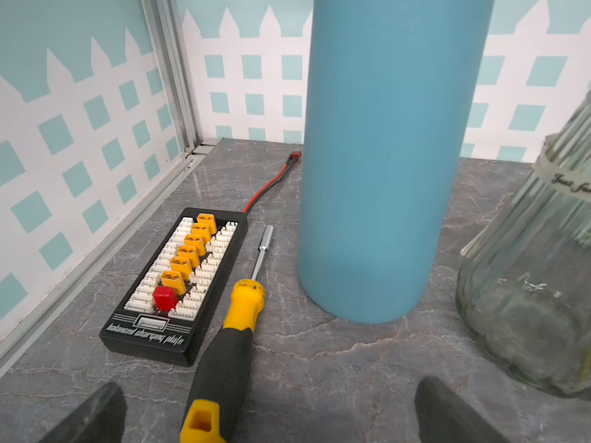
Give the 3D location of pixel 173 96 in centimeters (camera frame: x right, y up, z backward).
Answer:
(-19.2, 18.2, -46.1)

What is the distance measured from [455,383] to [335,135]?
16.2 centimetres

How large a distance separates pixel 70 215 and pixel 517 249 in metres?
0.40

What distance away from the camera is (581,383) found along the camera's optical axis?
18.4cm

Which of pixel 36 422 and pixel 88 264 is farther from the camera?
pixel 88 264

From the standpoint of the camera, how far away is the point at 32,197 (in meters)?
0.28

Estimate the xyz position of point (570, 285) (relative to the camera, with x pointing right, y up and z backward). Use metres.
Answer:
(0.137, -0.031, -0.166)

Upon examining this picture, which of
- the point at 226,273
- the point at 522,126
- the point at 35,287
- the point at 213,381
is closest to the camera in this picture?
the point at 213,381

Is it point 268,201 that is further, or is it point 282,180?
point 282,180

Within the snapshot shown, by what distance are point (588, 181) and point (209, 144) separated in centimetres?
46.0

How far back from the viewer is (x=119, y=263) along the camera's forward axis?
0.27 meters

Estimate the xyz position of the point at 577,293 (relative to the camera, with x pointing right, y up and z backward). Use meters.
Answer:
(0.140, -0.034, -0.165)

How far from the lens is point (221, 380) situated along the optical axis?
0.16m

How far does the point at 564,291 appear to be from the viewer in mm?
169

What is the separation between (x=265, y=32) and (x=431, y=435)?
0.45m

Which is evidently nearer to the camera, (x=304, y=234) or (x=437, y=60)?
(x=437, y=60)

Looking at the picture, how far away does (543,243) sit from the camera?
0.556 ft

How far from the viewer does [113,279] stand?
25.5cm

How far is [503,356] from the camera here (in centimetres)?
19.6

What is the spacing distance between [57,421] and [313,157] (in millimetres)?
215

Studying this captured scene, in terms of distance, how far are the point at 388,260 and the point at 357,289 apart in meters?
0.03

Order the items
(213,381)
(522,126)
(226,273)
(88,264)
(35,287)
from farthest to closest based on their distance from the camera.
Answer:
(522,126)
(88,264)
(35,287)
(226,273)
(213,381)

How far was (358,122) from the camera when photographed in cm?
14.4
